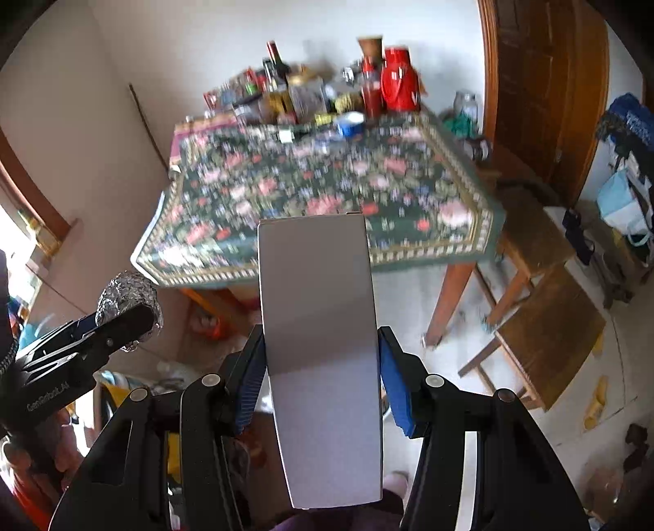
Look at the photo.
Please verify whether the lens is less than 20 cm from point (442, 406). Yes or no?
Yes
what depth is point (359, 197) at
About 38.1 cm
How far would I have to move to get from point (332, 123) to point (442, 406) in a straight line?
About 63.0 cm
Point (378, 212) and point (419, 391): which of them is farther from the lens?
Point (378, 212)
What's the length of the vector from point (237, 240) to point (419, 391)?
About 37.6 cm
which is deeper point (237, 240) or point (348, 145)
Point (348, 145)
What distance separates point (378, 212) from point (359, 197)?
About 4.8 cm
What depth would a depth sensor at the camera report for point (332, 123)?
About 54.5 cm
